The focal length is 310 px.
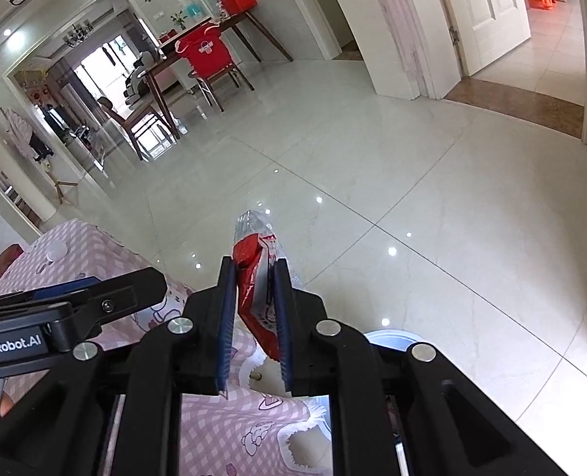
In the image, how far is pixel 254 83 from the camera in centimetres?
274.2

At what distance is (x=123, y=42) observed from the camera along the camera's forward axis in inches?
140.49

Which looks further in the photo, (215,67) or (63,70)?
(63,70)

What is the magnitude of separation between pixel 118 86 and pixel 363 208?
15.150ft

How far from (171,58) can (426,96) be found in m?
2.173

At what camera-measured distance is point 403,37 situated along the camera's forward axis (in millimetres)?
1132

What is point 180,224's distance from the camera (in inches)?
63.62

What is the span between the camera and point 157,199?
6.411 ft

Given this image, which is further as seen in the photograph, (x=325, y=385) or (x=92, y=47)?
(x=92, y=47)

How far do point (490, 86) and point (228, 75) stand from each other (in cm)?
280.1

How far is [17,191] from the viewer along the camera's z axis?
269.6 cm

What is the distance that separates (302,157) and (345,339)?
1.509 m

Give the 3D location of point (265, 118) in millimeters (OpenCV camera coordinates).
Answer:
(-182, -815, 2025)

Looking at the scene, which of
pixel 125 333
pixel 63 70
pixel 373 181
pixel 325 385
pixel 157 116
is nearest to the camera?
pixel 325 385

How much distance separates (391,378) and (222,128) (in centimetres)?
244.6

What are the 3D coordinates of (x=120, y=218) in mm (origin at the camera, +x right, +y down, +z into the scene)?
(-1270, -113, 2056)

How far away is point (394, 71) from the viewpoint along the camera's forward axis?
1.349 m

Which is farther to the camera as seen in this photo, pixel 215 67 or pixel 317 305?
pixel 215 67

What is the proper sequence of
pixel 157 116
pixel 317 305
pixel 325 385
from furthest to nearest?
pixel 157 116
pixel 317 305
pixel 325 385

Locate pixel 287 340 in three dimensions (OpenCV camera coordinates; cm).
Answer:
(-0.1, 2.9, 8.6)

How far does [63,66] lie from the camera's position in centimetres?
335.2

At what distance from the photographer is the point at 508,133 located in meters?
0.989

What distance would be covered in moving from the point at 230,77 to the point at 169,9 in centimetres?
147.9
